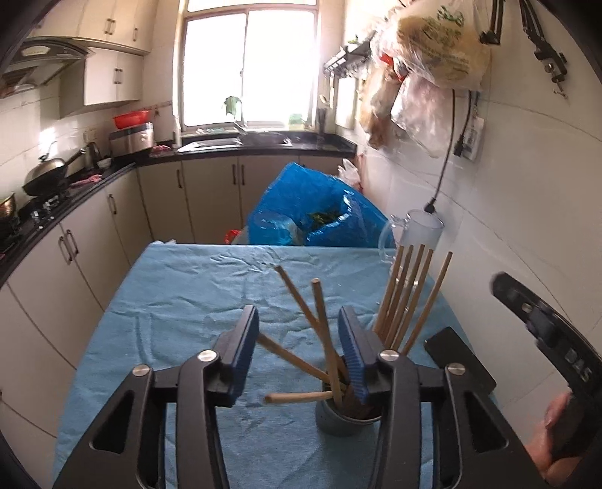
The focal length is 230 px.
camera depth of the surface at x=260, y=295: 16.4 inches.
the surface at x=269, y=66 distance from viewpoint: 56.0 inches.
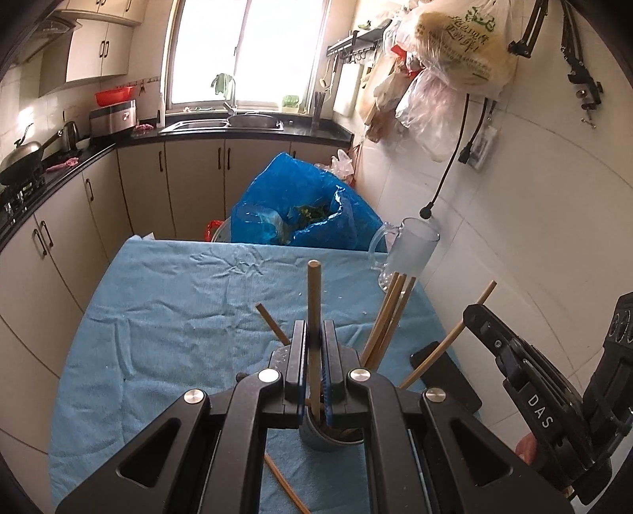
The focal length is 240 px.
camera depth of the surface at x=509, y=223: 15.1 inches.
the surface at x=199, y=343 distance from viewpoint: 13.0 inches.
